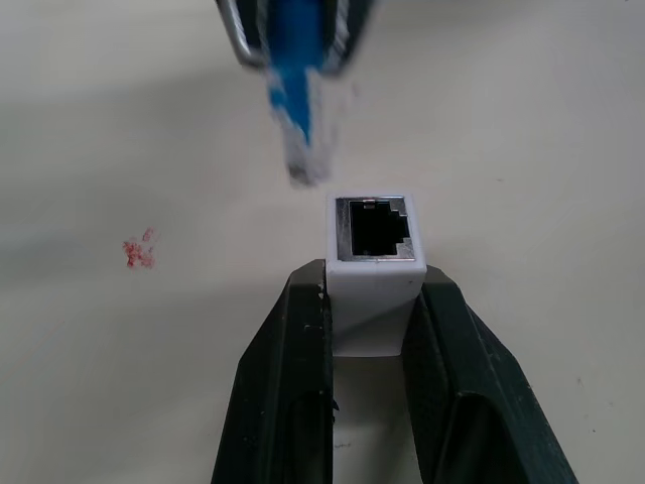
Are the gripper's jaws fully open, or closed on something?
The gripper is closed on an object held between its jaws.
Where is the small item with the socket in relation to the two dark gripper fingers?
Between the two fingers
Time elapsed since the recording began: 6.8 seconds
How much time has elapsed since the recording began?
6.8 seconds
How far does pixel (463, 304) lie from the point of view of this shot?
Approx. 2.9 in.
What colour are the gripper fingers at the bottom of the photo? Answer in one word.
Black
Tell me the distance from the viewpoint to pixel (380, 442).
Approx. 3.4 in.
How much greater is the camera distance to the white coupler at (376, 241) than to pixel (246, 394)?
Approx. 0.8 in.
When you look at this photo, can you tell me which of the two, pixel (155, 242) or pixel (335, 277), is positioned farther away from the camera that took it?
Pixel (155, 242).
